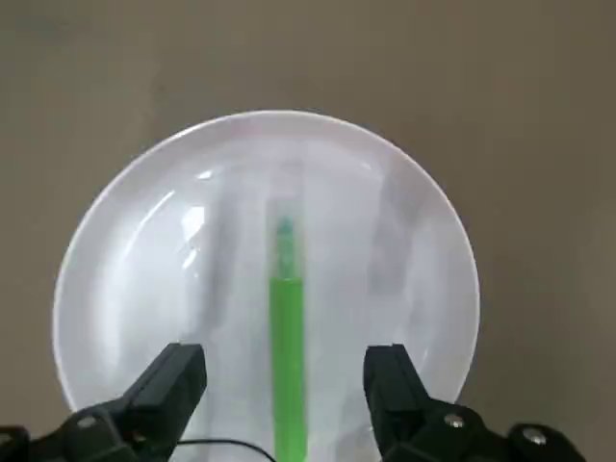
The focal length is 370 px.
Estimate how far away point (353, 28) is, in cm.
16.9
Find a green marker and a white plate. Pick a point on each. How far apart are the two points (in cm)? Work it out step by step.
Green marker: pixel (287, 326), depth ≈ 17.4 cm
White plate: pixel (115, 261), depth ≈ 15.5 cm
Offset in the image plane ≈ 7.7 cm
Depth offset = 17.4 − 15.5 = 1.9 cm
Distance = √(offset in the image plane² + depth offset²) = √(7.7² + 1.9²) = 7.9 cm
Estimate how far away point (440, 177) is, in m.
0.184
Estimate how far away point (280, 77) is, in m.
0.167
